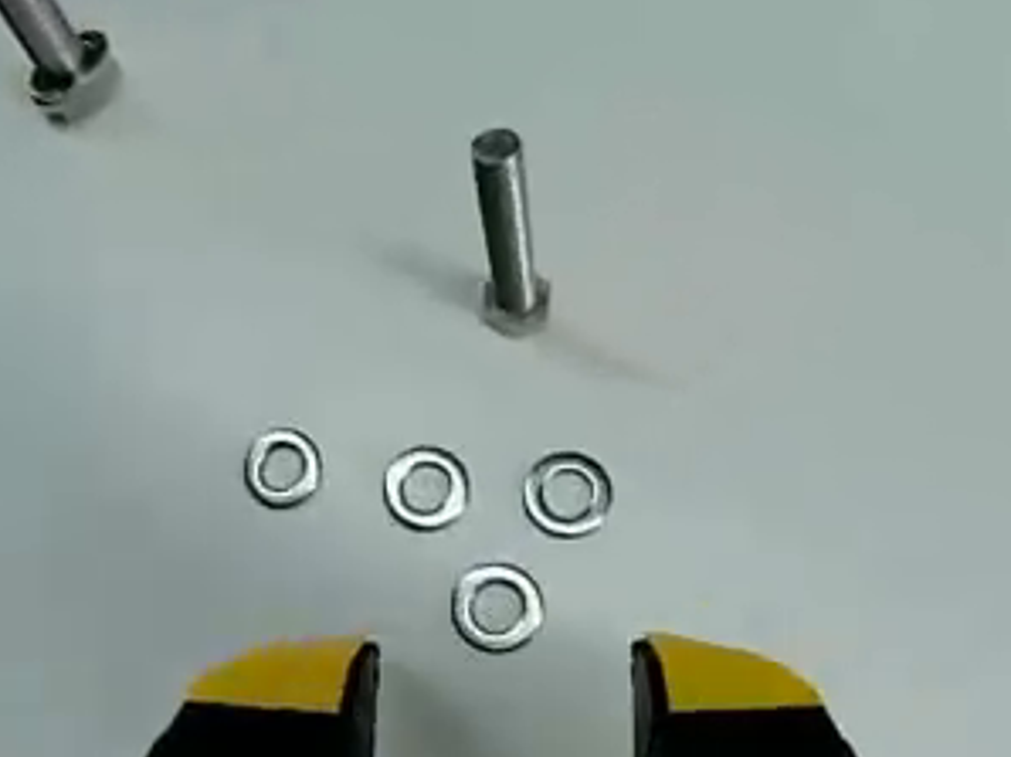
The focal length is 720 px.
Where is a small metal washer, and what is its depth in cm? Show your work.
Location: (480, 575)
Edge pixels: (452, 609), (544, 609)
Apparent size = 544 - 452 = 92 px
True size ≈ 1.9 cm
Distance from the camera = focal length · true size / apparent size = 720 · 1.9 / 92 = 14.9 cm
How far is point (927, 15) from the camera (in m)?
0.216
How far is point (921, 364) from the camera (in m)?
0.157
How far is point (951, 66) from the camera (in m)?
0.203
